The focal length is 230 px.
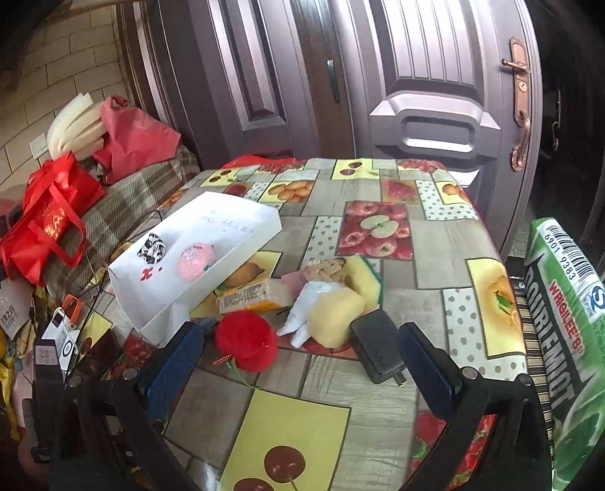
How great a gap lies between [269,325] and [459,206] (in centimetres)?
41.6

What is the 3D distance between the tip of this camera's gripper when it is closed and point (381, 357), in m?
0.112

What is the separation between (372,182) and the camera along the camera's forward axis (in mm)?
508

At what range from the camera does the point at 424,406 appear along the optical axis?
0.170 metres

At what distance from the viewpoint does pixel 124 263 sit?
0.402 m

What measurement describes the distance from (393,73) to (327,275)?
30.64 inches

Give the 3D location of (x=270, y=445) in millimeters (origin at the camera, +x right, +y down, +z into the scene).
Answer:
(-29, 183, 168)

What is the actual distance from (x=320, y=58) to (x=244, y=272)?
25.74 inches

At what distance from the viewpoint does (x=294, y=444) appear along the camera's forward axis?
0.548ft

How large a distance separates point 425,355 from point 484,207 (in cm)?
102.6

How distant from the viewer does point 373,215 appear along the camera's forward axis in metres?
0.411

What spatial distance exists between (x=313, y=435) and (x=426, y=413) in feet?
0.369

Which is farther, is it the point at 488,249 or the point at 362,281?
the point at 488,249

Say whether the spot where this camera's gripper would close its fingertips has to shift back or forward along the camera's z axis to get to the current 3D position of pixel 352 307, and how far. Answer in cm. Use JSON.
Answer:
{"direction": "forward", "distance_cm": 8.6}

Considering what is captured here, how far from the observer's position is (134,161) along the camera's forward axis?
59.2cm

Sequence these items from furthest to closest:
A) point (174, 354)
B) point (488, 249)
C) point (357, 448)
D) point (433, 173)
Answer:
point (433, 173) > point (488, 249) > point (357, 448) > point (174, 354)

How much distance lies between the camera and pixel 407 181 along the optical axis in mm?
487

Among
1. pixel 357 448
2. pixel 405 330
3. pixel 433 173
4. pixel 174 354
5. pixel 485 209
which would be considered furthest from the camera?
pixel 485 209

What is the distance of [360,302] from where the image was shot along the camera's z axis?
22.2 centimetres

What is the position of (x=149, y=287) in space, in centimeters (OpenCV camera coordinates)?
(-27.8, 5.9, 36.6)

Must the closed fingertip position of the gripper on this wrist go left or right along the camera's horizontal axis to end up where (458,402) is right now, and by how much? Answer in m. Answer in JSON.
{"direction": "right", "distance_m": 0.051}

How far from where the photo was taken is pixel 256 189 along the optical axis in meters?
0.579

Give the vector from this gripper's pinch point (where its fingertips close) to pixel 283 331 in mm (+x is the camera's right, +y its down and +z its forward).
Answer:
(-18, 43, 104)

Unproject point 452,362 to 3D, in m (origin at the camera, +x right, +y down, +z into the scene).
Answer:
(0.058, 0.040, 0.068)

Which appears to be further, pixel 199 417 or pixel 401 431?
pixel 199 417

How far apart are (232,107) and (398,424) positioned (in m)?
1.116

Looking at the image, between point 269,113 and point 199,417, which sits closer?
point 199,417
